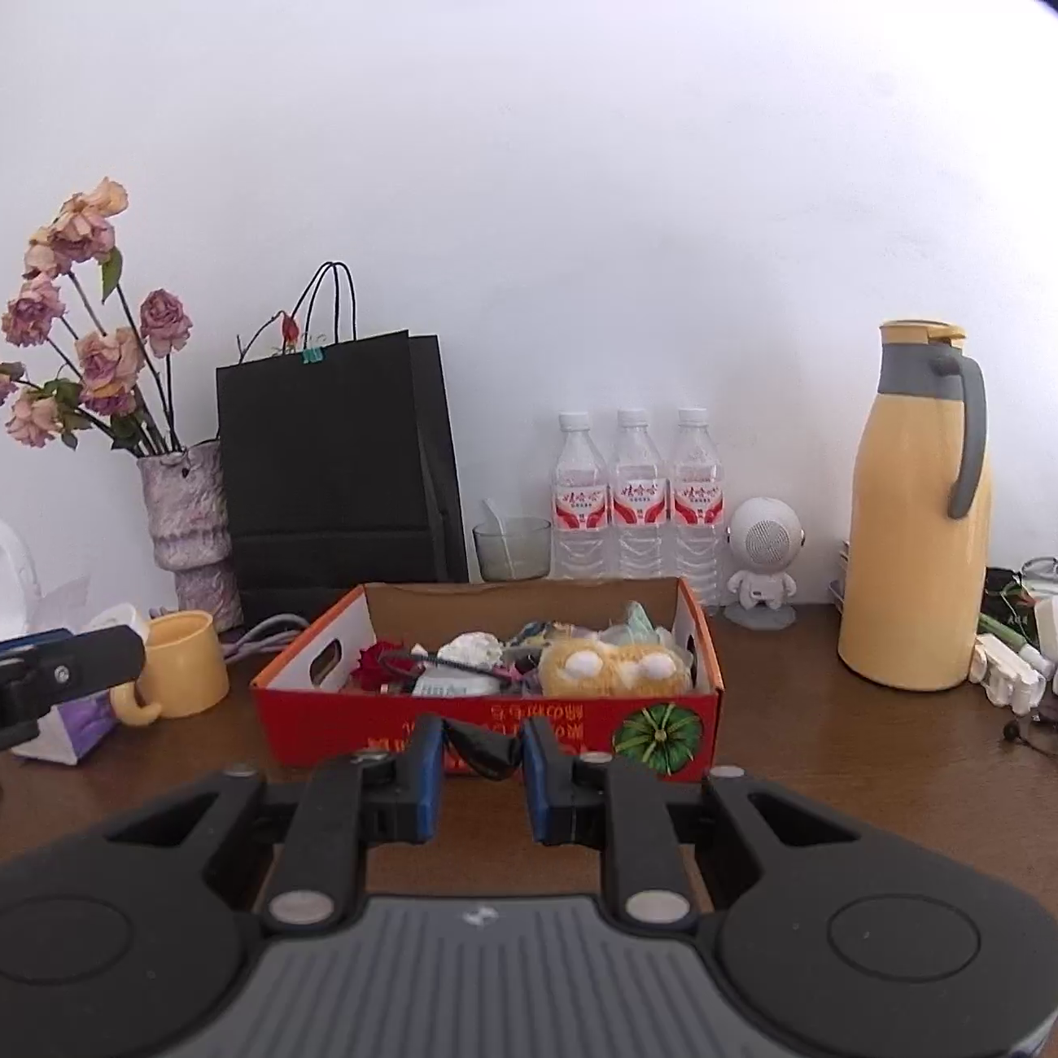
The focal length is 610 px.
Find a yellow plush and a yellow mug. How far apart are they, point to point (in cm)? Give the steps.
Yellow plush: at (572, 666), depth ~ 39.8 cm
Yellow mug: at (184, 677), depth ~ 51.2 cm
Offset in the image plane ~ 33.8 cm
Depth offset = 51.2 - 39.8 = 11.4 cm
Total distance = sqrt(offset in the image plane**2 + depth offset**2) = sqrt(33.8**2 + 11.4**2) = 35.7 cm
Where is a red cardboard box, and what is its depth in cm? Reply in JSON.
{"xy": [310, 718], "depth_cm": 41.2}
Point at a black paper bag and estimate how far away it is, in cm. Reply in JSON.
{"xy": [338, 449], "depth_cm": 59.8}
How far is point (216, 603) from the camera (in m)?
0.714
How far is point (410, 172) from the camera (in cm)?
58.5
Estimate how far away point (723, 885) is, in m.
0.073
